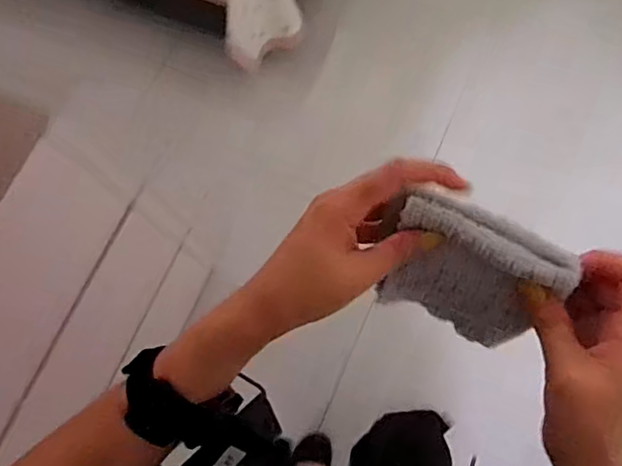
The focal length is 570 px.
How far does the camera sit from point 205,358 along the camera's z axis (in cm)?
34.3

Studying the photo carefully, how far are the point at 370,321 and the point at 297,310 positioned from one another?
40.18 inches

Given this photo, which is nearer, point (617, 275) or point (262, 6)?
point (617, 275)

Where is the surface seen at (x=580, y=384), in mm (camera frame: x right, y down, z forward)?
(146, 82, 308)

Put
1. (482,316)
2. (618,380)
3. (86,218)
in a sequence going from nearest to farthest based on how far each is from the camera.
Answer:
(618,380) < (482,316) < (86,218)

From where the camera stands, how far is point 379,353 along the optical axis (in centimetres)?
130.5

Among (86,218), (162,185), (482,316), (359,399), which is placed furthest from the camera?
(162,185)

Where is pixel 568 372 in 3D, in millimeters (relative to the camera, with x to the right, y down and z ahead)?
(142, 77, 313)

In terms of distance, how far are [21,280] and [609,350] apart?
0.725 meters

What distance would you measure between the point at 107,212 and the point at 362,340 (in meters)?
0.695

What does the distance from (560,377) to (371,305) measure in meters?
1.039

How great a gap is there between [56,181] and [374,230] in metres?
0.569

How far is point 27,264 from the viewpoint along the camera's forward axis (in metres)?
0.779

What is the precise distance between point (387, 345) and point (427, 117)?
1375 millimetres

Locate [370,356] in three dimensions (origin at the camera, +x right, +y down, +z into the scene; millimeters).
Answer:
(136, 285, 1315)

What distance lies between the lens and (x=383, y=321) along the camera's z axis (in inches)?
51.81

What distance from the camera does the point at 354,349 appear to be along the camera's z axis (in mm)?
1341

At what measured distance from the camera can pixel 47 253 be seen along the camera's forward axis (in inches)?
31.63

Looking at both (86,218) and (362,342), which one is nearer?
(86,218)

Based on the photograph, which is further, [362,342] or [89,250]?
[362,342]

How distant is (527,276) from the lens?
322 millimetres

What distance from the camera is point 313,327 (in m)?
1.381

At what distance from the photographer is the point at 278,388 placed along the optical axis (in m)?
1.375
